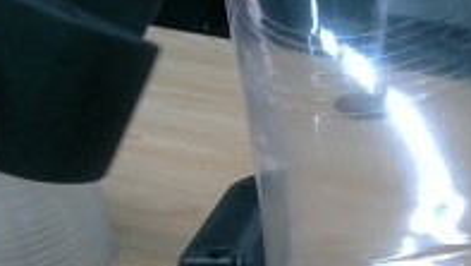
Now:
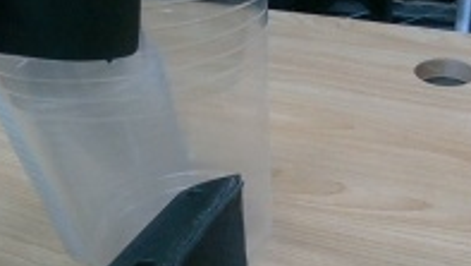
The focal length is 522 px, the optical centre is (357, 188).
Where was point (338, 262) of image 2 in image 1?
out of view
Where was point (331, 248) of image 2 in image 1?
out of view
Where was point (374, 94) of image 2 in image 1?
hidden
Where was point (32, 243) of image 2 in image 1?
out of view
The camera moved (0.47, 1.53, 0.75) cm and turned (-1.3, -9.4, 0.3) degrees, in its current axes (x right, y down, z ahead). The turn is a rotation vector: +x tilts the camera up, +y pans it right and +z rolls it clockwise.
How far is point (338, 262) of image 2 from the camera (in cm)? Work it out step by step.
Same point in image 1: out of view, so can't triangulate
Depth ≈ 25.6 cm
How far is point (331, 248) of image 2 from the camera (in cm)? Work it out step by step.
Same point in image 1: out of view, so can't triangulate
Depth ≈ 26.4 cm
